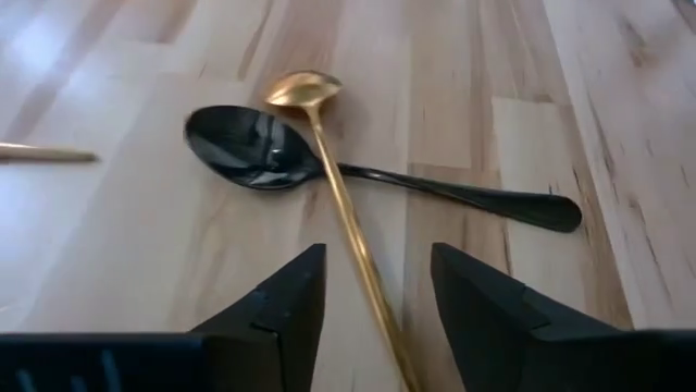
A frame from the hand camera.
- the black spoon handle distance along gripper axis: 4.6 centimeters
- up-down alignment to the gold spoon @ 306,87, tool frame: up: 4.8 centimeters
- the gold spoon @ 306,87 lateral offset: left: 3.2 centimeters
